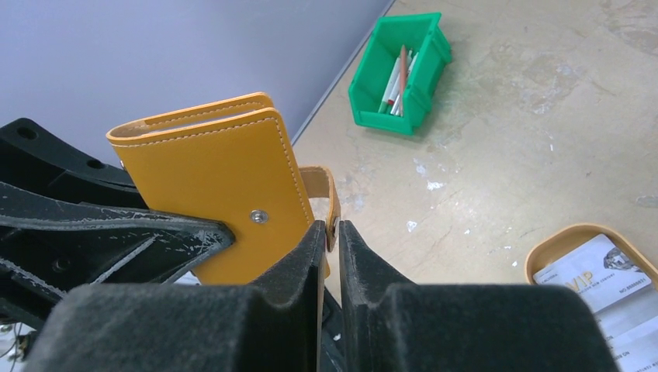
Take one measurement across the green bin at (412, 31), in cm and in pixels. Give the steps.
Physical span ≈ 13.1 cm
Edges: (363, 54), (436, 84)
Span in the image = √((436 - 363)² + (84 - 54)²) = 79 px
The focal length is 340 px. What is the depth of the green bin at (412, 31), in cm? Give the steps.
Depth = focal length × physical span / span in the image = 340 × 13.1 / 79 = 56.4 cm
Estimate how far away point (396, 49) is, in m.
0.604
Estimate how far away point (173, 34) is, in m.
0.552
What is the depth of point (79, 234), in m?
0.155
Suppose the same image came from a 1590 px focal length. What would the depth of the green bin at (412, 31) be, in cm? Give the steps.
Depth = focal length × physical span / span in the image = 1590 × 13.1 / 79 = 263.7 cm
